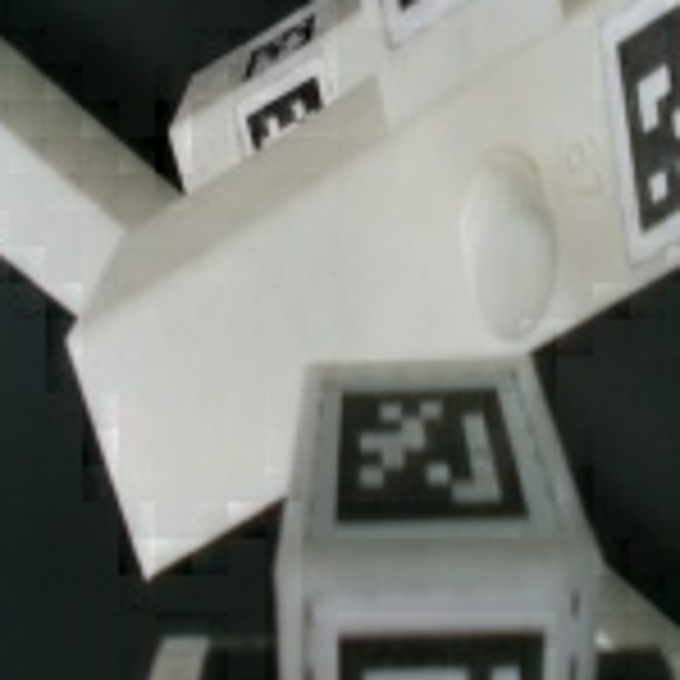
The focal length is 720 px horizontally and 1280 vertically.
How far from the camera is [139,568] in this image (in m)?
0.265

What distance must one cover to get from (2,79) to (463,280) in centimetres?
15.1

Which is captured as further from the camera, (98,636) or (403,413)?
(98,636)

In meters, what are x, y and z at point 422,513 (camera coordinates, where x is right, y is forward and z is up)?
(0.008, 0.072, -0.010)

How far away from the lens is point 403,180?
129 millimetres

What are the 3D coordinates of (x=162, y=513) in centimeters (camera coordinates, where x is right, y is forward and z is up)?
(-3.5, 14.7, -1.9)

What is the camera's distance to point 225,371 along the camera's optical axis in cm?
13.9

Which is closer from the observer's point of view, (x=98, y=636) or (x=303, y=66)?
(x=303, y=66)

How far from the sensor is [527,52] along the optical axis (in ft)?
0.405

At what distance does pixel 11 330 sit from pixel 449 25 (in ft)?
0.587

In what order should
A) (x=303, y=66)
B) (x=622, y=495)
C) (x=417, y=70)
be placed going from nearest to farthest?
(x=417, y=70) < (x=303, y=66) < (x=622, y=495)

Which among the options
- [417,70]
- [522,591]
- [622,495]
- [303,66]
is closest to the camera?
[522,591]

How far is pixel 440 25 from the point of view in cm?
12.4

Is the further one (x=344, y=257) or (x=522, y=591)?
(x=344, y=257)

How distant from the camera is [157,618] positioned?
0.885 feet

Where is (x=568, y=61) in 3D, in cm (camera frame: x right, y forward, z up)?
(4.0, 12.3, 2.7)

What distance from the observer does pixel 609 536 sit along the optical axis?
252 mm

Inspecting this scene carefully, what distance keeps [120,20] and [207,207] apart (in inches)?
3.43

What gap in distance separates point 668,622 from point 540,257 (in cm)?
17.3

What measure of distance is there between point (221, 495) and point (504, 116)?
6.9cm

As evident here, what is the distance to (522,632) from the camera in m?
0.068

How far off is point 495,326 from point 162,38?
13.5 cm

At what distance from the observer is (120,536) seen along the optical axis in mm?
263
